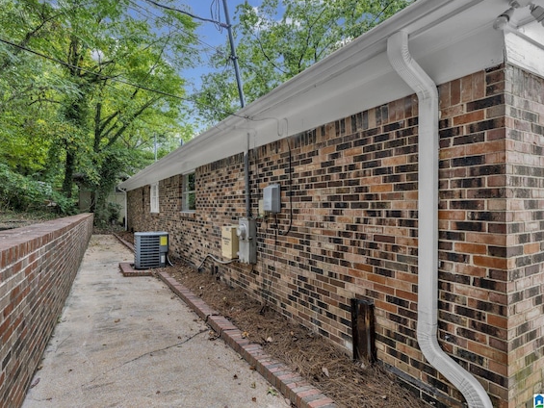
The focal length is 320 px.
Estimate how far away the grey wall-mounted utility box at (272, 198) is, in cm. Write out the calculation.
Endpoints: (273, 183), (273, 213)
Actual size: about 36.4 cm
Apparent size = 213 - 183 = 30 px
Distance from the camera = focal length * actual size / apparent size = 320 * 36.4 / 30 = 388.3 cm
